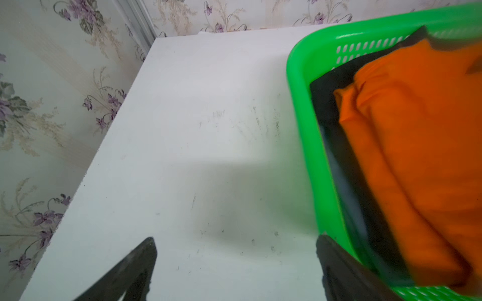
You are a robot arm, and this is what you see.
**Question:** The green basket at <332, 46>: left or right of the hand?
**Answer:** Relative to the end effector, the green basket at <332, 46> falls on the right.

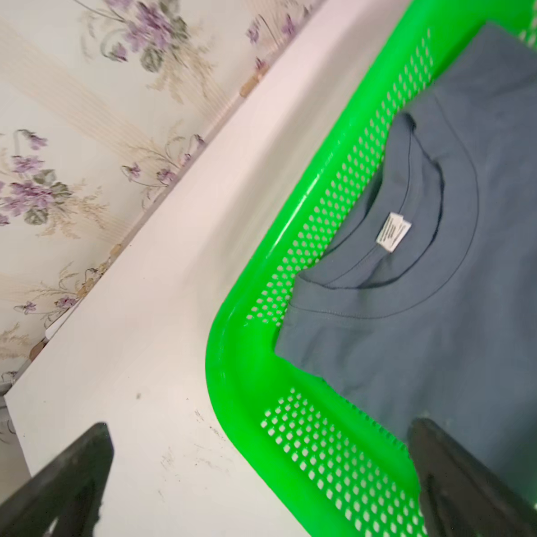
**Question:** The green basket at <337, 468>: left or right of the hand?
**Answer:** Relative to the end effector, the green basket at <337, 468> falls on the right.

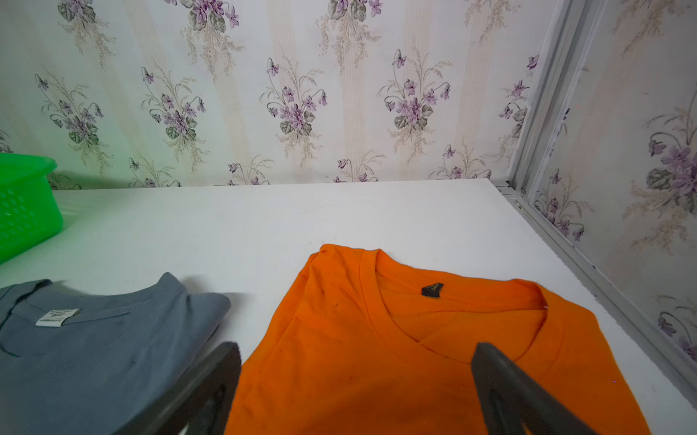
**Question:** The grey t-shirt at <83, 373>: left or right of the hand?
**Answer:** Relative to the end effector, the grey t-shirt at <83, 373> falls on the left.

